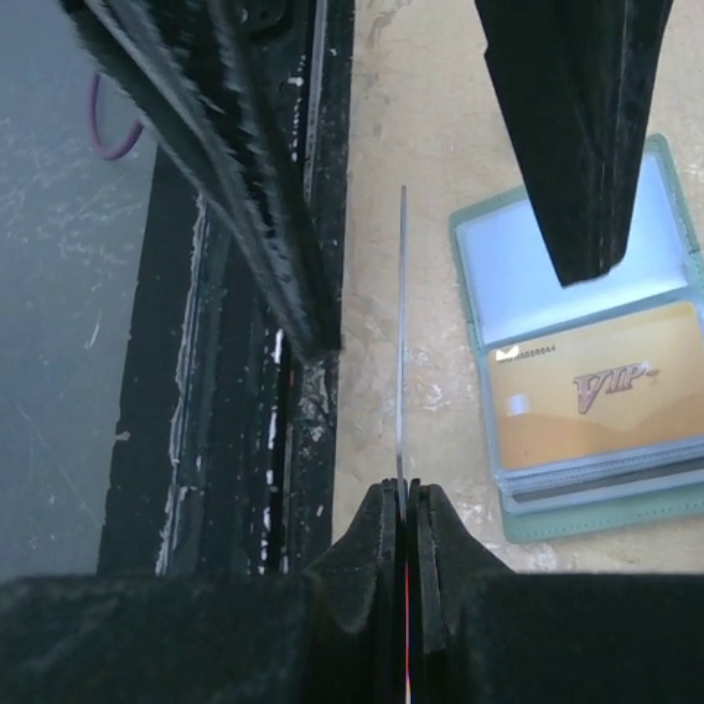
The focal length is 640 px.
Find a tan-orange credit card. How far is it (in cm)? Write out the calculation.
Location: (606, 385)
Opposite edges: (591, 324), (615, 451)
Size in pixels = √((615 − 591)² + (451 − 324)²) = 129 px
Physical size ≈ 5.4 cm
Depth = focal length × physical size / size in pixels = 640 × 5.4 / 129 = 26.8 cm
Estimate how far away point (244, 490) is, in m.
0.331
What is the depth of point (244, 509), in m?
0.329
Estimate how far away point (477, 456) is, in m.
0.287
